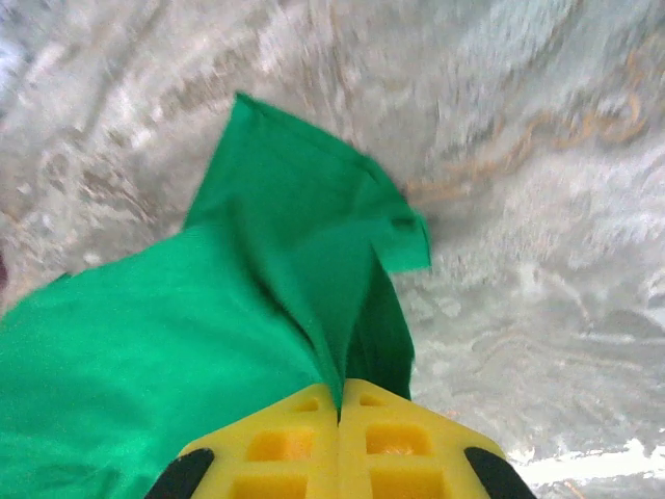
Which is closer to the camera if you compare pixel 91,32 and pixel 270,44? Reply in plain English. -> I'd say pixel 270,44.
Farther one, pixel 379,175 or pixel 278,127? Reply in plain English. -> Pixel 278,127, it's more distant.
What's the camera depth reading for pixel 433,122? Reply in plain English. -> It's 0.23 m away.
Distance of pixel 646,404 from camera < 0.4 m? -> Yes
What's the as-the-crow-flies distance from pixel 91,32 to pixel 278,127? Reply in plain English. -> roughly 0.28 m
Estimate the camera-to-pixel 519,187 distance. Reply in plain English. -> It's about 0.21 m away.
